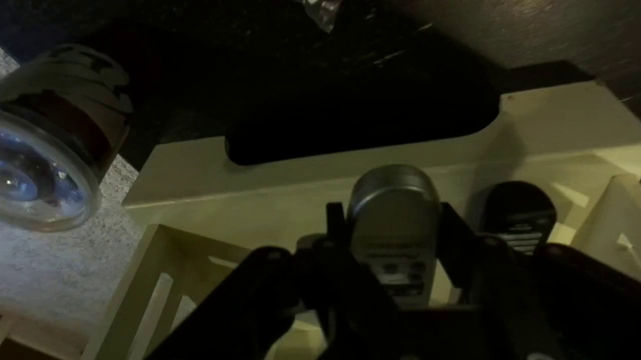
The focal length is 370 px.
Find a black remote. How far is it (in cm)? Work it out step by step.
Pixel: (521, 215)
Endpoints: (487, 198), (551, 230)
Size in pixels = sqrt((551 - 487)^2 + (230 - 198)^2) = 72 px
True size: about 5.2 cm
Depth = focal length * true size / size in pixels = 370 * 5.2 / 72 = 26.7 cm
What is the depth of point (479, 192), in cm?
28.7
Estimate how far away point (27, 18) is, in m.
0.302
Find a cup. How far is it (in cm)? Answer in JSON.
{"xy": [55, 135], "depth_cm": 19.7}
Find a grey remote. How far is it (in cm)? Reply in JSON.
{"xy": [393, 220], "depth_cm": 15.7}
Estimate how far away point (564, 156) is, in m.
0.260
